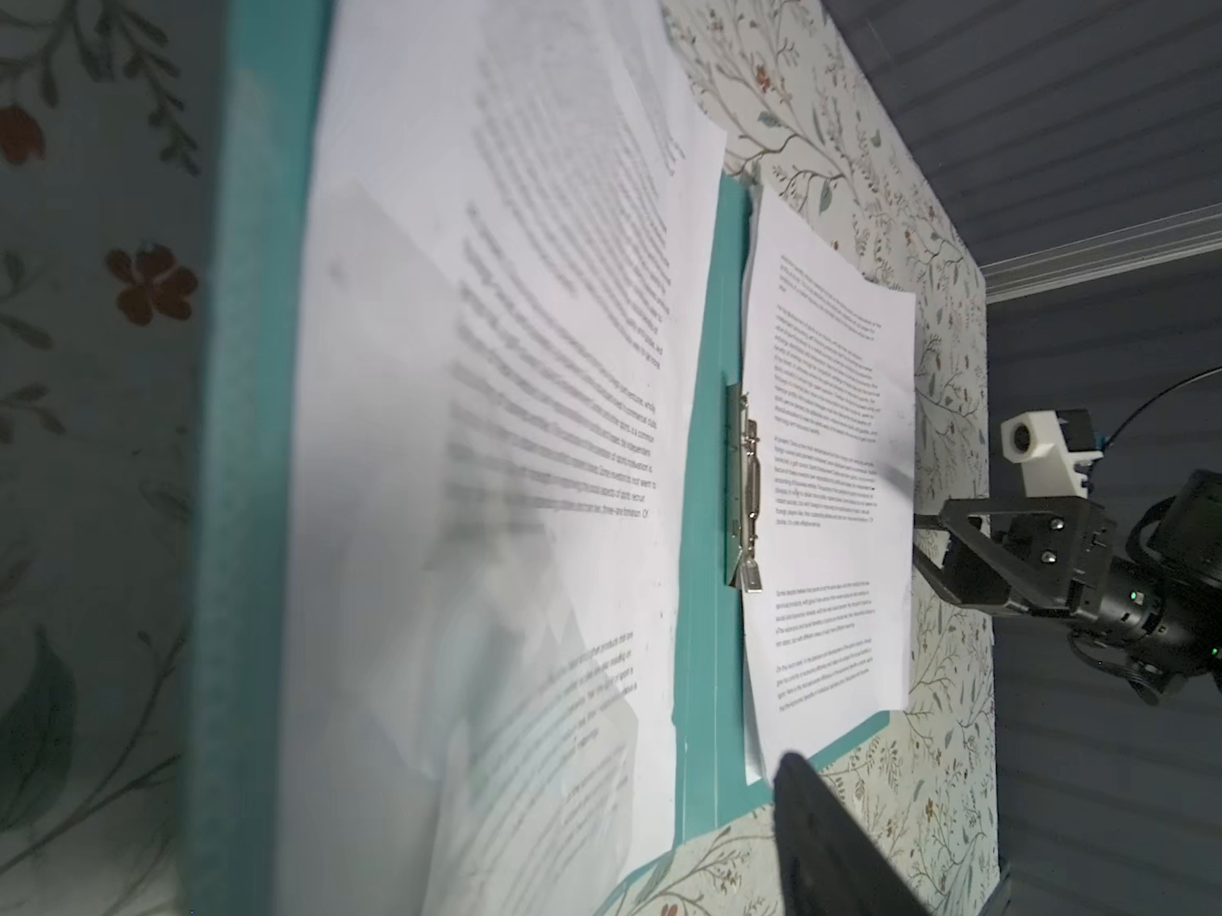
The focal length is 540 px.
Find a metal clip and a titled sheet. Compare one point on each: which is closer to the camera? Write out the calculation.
Metal clip: at (740, 426), depth ≈ 27.1 cm
Titled sheet: at (832, 329), depth ≈ 36.6 cm
Comparison: 27.1 < 36.6
Answer: metal clip
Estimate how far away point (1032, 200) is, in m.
0.635
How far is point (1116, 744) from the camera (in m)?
0.634
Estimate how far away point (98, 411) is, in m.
0.114
